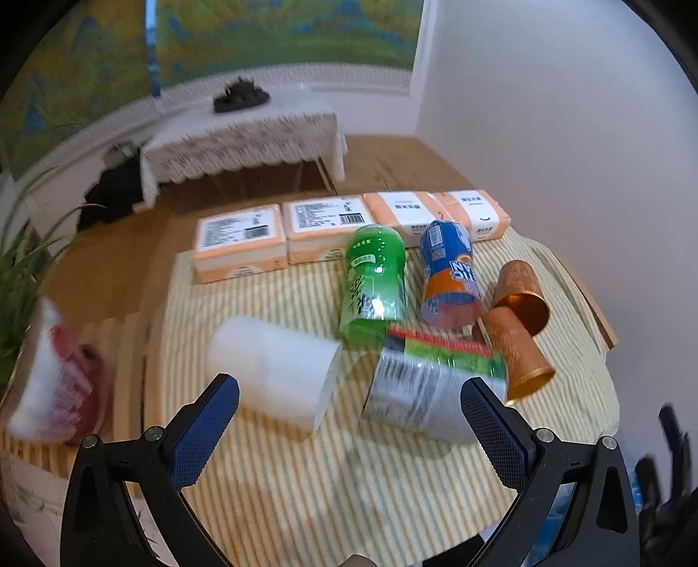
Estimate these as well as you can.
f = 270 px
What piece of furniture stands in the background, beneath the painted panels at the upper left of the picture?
A cloth-covered table
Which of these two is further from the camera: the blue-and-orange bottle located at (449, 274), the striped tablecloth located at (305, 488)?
The blue-and-orange bottle.
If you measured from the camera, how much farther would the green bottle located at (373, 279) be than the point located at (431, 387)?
0.084 m.
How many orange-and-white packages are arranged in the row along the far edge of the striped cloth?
There are four orange-and-white packages in the row.
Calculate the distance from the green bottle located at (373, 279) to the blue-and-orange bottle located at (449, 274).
0.078 m.
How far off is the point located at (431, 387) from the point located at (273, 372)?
0.102 m.
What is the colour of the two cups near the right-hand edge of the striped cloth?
Copper or orange-brown
